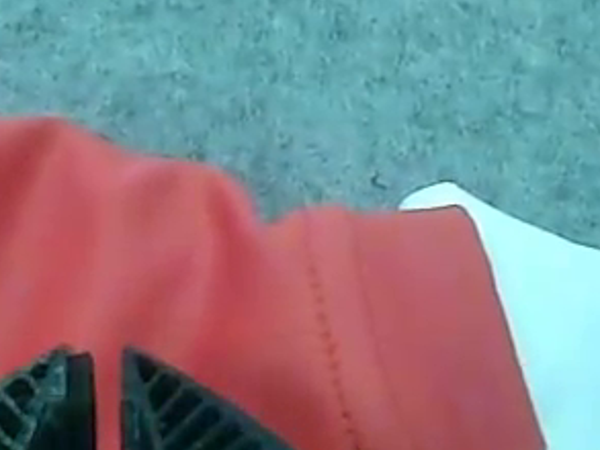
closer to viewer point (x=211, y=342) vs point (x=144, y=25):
Point (x=211, y=342).
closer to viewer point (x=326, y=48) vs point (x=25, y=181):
Point (x=25, y=181).
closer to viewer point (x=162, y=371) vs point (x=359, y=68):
Point (x=162, y=371).
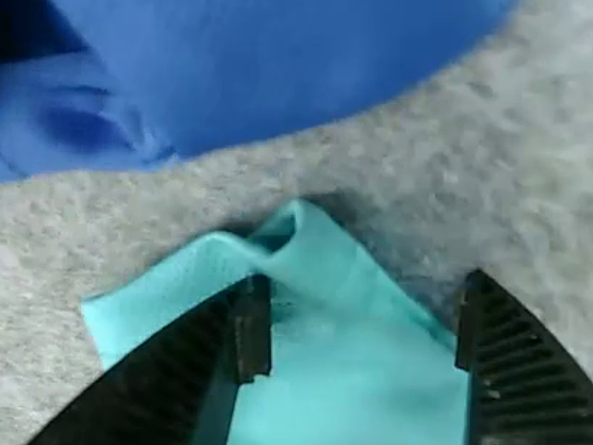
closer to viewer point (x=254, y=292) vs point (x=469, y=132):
Point (x=469, y=132).
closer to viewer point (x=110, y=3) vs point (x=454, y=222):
Point (x=110, y=3).
